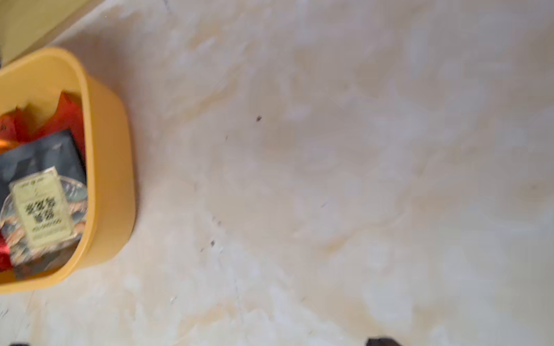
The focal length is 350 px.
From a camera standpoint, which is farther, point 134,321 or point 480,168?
point 134,321

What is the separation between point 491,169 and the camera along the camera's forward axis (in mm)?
226

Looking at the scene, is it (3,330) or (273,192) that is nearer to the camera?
(273,192)

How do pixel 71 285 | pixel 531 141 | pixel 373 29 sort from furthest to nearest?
pixel 71 285, pixel 373 29, pixel 531 141

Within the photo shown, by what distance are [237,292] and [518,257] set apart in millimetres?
156

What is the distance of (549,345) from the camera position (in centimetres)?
20.8

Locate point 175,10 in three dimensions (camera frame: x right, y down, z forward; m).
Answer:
(-0.088, -0.132, 0.291)

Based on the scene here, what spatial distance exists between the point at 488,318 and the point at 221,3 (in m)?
0.260

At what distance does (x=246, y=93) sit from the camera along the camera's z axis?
10.45 inches

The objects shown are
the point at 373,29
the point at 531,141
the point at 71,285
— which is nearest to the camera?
the point at 531,141

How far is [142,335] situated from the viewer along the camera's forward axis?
0.255 meters

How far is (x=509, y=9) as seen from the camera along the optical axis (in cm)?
23.7

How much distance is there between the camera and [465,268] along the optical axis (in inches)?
8.67

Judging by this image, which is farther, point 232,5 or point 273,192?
point 232,5

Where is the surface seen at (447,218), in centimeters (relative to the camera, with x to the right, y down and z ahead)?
(9.2, 2.4, 22.6)

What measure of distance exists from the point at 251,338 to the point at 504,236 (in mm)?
153

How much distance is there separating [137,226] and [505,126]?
9.75 inches

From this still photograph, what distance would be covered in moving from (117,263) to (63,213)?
0.197 feet

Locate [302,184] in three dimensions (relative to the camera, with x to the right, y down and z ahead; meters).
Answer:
(0.014, 0.007, 0.246)

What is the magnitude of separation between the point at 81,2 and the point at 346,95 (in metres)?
0.263

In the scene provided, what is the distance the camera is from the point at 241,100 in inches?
10.44

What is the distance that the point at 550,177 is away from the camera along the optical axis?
220 millimetres

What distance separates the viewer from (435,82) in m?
0.239
